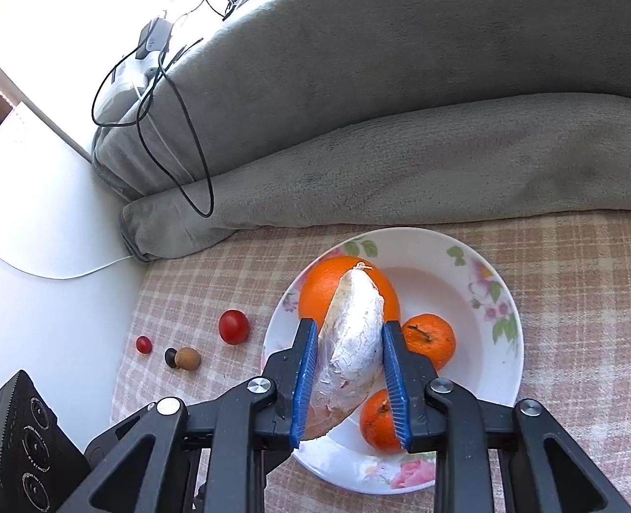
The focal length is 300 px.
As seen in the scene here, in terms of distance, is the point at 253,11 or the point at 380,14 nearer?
the point at 380,14

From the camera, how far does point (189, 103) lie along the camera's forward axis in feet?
0.82

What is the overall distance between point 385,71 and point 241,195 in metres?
0.18

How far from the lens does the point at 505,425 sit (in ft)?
0.20

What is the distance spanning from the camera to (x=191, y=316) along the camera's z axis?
35.3cm

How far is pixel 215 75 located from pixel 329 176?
0.14 m

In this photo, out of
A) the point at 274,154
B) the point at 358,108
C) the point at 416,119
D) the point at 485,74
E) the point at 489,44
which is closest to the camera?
the point at 489,44

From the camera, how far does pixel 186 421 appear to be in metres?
0.07

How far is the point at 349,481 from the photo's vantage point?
14.5 cm

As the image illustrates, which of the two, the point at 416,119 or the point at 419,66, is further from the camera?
the point at 416,119

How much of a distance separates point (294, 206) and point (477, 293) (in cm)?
17.4

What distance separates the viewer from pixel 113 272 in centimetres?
44.9

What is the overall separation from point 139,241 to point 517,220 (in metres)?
0.52

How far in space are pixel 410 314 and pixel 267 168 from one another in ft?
0.60

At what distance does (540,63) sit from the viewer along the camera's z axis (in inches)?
4.90

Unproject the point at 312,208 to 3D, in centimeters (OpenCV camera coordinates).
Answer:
(-0.3, -4.3, 26.6)

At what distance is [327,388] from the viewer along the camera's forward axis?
4.27 inches

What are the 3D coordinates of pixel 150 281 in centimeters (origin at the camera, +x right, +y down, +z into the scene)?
(-28.7, 4.3, 46.2)

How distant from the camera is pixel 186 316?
359 mm

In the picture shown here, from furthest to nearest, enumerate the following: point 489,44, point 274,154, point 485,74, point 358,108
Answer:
point 274,154 > point 358,108 > point 485,74 > point 489,44

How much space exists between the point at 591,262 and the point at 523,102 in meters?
0.12

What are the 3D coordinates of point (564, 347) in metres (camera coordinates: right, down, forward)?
(0.158, 0.061, 0.137)

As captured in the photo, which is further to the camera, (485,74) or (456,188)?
(456,188)
